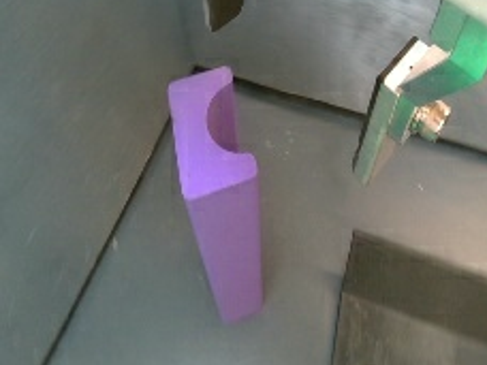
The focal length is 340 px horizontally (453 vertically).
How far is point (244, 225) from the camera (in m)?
0.180
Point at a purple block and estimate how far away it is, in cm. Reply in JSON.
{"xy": [218, 184], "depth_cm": 15.3}
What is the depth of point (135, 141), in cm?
32.9
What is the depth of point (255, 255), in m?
0.207
